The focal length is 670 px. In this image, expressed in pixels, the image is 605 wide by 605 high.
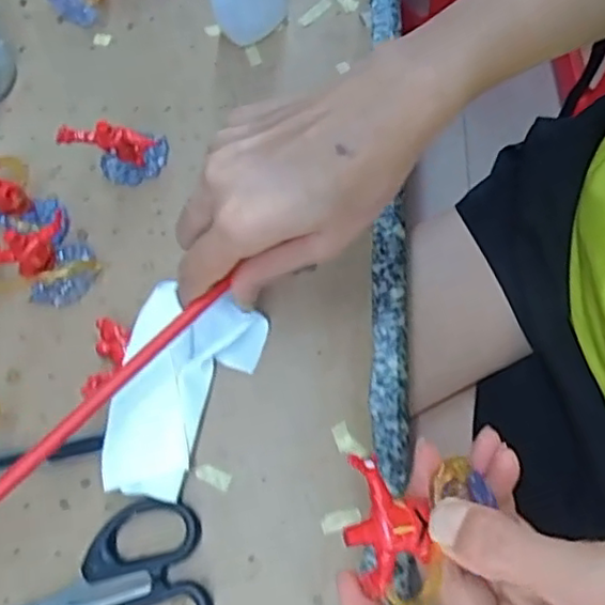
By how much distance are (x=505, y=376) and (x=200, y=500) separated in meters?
0.259

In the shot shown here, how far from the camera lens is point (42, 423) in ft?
1.176

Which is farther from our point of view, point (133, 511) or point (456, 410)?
point (456, 410)

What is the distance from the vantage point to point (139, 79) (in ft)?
1.344

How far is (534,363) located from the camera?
19.86 inches

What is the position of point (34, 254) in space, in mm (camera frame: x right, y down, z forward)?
(-133, -25, 350)

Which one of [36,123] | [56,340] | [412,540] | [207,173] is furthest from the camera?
[36,123]

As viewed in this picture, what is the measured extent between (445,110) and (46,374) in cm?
24.3

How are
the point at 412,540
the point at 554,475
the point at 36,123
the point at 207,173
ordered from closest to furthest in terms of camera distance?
the point at 412,540 < the point at 207,173 < the point at 36,123 < the point at 554,475

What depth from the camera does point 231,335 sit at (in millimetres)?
345

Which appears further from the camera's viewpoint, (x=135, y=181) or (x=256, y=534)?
(x=135, y=181)

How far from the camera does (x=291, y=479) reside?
340 mm

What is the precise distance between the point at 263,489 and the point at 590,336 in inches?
9.05

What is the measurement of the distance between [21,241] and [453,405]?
313mm

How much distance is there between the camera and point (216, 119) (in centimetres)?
39.5

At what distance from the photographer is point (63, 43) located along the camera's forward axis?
433 millimetres

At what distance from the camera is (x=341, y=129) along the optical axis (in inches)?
10.37

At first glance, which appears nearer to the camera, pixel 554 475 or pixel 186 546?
pixel 186 546

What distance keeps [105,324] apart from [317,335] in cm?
10.7

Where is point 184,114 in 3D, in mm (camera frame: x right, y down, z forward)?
(-71, -113, 400)

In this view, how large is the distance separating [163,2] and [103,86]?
0.072m

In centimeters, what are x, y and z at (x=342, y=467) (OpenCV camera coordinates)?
(2.0, 7.8, 33.9)

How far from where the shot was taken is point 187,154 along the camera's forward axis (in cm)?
39.0
